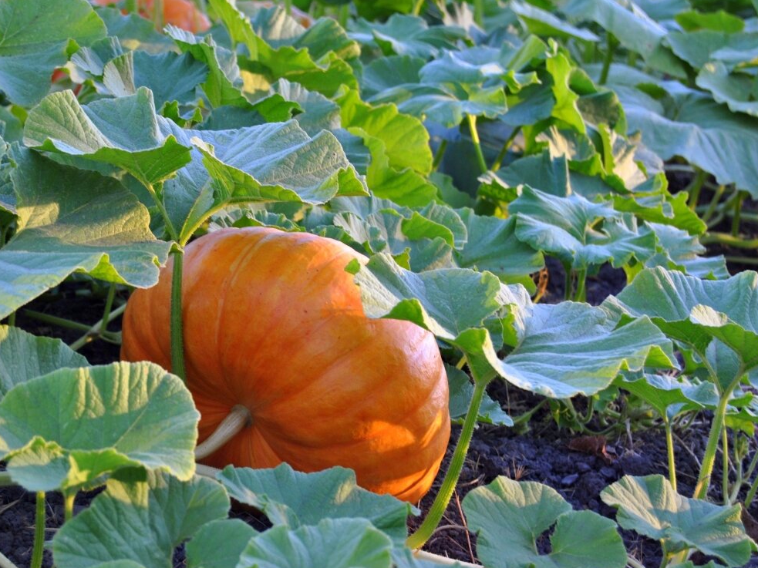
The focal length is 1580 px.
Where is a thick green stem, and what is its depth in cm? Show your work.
Position in the image: (449, 472)
Endpoints: (418, 547), (486, 381)
Size in the image = √((486 - 418)² + (547 - 381)²) = 179 px
Real size ≈ 18.6 cm
Depth = focal length · real size / size in the image = 1580 · 18.6 / 179 = 164.2 cm
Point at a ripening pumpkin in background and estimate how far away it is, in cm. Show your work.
Position in the image: (299, 361)
Endpoints: (163, 269), (440, 455)
Size in the image = √((440 - 163)² + (455 - 269)²) = 334 px
Real size ≈ 36.2 cm
Depth = focal length · real size / size in the image = 1580 · 36.2 / 334 = 171.2 cm
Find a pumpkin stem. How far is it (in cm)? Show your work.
Position in the image: (224, 431)
Endpoints: (195, 458), (249, 409)
Size in the image = √((249 - 195)² + (458 - 409)²) = 73 px
Real size ≈ 7.9 cm
Depth = focal length · real size / size in the image = 1580 · 7.9 / 73 = 171.0 cm
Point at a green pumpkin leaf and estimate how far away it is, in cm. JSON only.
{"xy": [89, 425], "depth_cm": 142.5}
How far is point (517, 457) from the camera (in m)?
2.03
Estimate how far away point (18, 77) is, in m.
1.92
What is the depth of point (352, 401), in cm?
168.2
